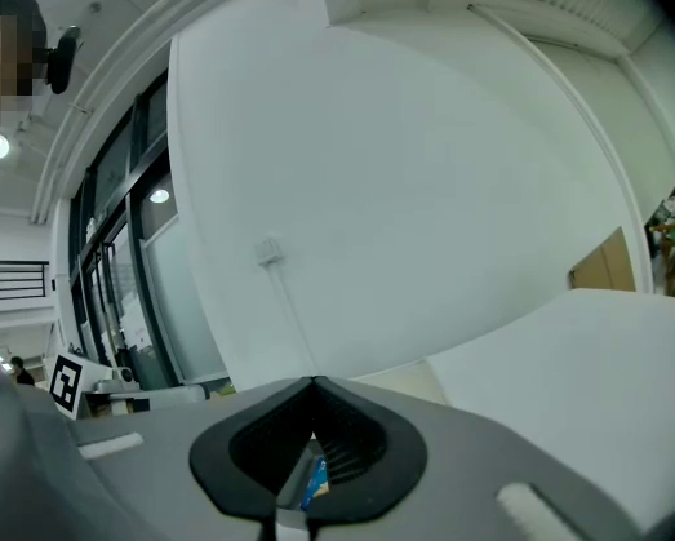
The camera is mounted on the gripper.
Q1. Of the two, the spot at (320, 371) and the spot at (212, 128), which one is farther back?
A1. spot at (212, 128)

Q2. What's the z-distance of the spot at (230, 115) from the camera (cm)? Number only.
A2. 75.4

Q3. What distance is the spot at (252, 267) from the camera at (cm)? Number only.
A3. 70.3

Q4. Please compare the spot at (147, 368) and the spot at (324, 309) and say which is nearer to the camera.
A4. spot at (324, 309)

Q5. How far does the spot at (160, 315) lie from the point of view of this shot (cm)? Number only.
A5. 117.5

